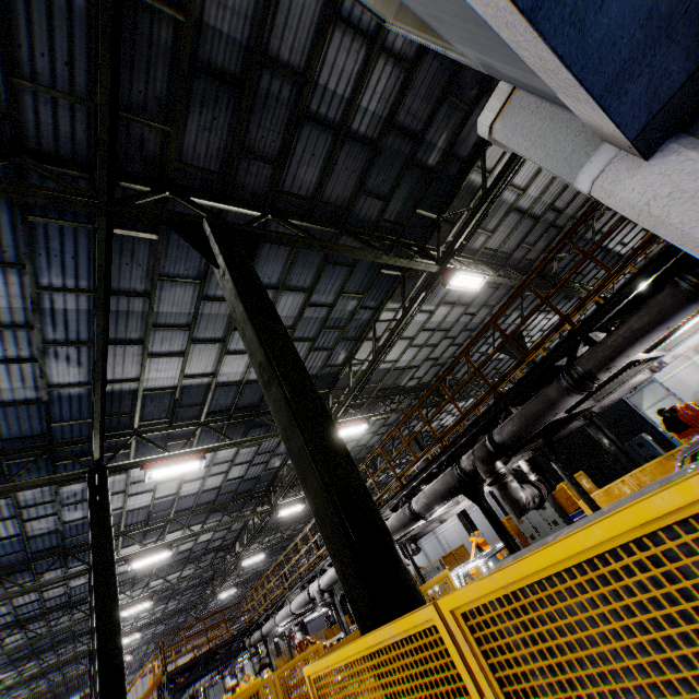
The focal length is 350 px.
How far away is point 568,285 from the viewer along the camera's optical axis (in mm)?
16141

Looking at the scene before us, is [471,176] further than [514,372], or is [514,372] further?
[514,372]

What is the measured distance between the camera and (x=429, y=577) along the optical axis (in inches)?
795

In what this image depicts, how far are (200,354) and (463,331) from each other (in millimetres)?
11308

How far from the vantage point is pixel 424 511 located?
329 inches

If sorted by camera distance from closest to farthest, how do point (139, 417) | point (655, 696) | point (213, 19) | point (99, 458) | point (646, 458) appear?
point (655, 696) → point (213, 19) → point (99, 458) → point (139, 417) → point (646, 458)

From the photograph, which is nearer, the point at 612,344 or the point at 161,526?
the point at 612,344

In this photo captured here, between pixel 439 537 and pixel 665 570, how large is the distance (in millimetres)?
42527

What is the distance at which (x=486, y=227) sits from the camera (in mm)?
11117

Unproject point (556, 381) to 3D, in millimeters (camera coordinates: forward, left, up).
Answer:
(5973, -3537, -551)

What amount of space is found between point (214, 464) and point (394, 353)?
8660 millimetres

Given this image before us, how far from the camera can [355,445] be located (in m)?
20.4

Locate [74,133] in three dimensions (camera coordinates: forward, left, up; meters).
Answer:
(5.09, 4.00, 3.14)

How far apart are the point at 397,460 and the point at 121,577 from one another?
60.3ft

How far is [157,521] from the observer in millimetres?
15688

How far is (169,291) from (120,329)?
143 centimetres

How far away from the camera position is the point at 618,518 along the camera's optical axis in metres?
1.19

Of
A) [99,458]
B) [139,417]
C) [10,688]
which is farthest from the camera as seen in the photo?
[10,688]

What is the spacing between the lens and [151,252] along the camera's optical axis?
6852 millimetres

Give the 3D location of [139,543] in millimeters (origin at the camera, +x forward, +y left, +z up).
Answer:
(14859, 8939, -8242)

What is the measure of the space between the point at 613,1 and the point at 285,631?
31.6 meters

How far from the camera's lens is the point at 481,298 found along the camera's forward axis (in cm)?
1440

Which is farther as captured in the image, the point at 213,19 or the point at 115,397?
the point at 115,397
